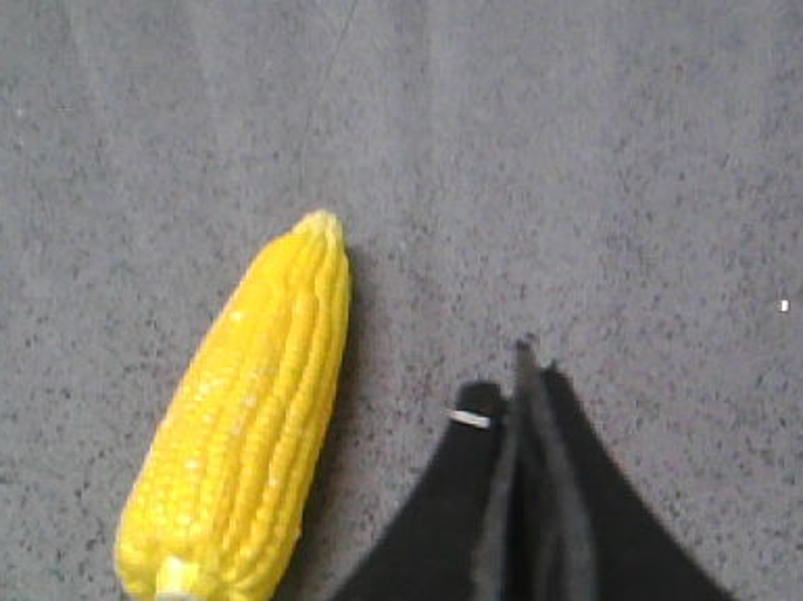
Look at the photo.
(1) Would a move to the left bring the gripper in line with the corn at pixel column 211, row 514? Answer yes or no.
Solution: Yes
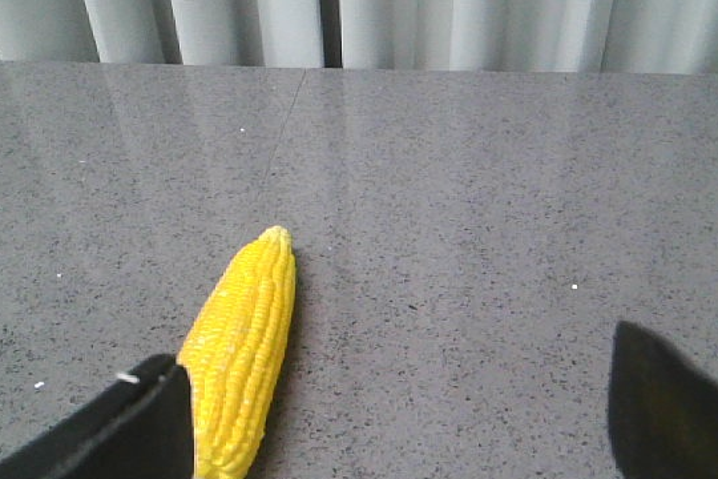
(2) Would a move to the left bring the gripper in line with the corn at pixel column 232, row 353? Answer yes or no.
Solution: Yes
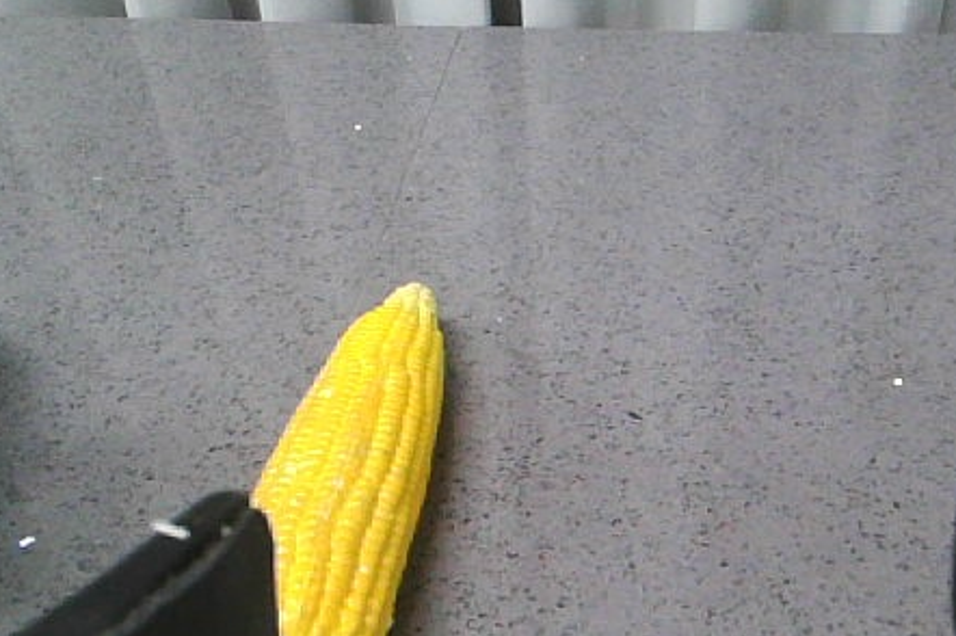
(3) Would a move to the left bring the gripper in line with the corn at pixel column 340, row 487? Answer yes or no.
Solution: Yes
